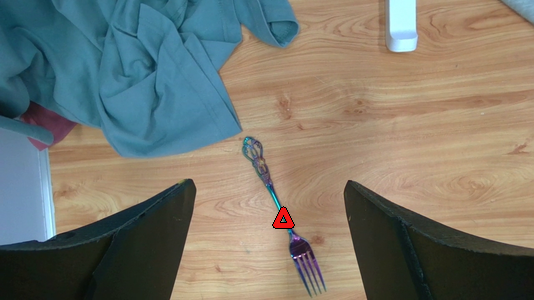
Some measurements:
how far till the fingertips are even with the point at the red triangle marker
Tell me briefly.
Around 72 mm forward.
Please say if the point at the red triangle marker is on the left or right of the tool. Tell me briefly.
Should be right.
